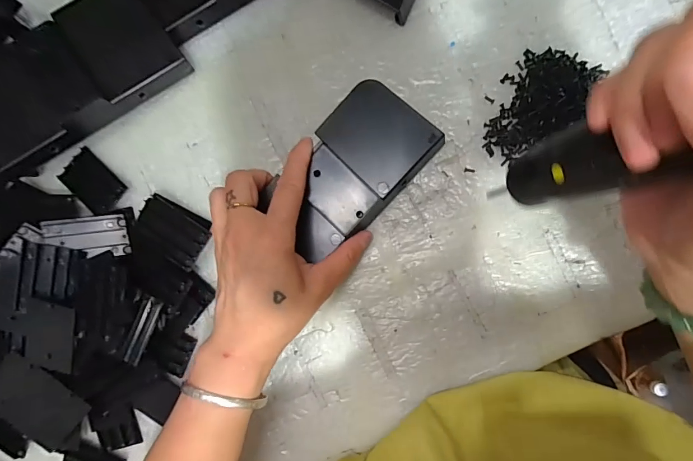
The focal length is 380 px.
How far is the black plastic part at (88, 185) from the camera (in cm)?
31.3
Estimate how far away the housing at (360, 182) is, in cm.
28.0
